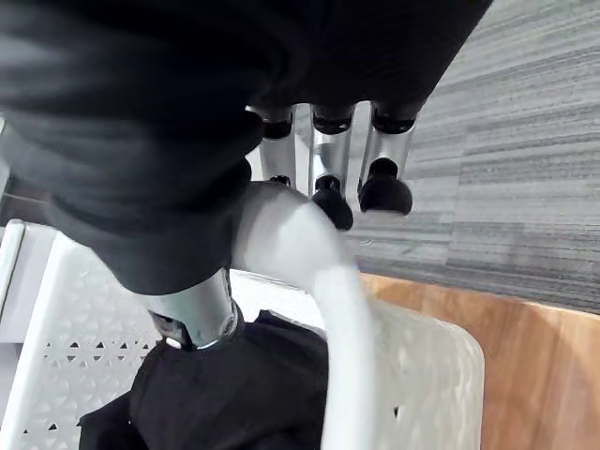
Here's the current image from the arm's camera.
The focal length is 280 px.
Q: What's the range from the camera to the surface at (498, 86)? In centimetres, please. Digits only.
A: 60.9
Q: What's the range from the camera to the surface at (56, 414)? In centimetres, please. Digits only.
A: 20.3
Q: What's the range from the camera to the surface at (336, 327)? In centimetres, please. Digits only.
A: 7.1
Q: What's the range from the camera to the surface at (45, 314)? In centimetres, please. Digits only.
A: 20.1
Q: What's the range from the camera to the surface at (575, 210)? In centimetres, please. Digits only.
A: 48.2
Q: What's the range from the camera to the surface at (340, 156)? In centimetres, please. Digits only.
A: 14.3
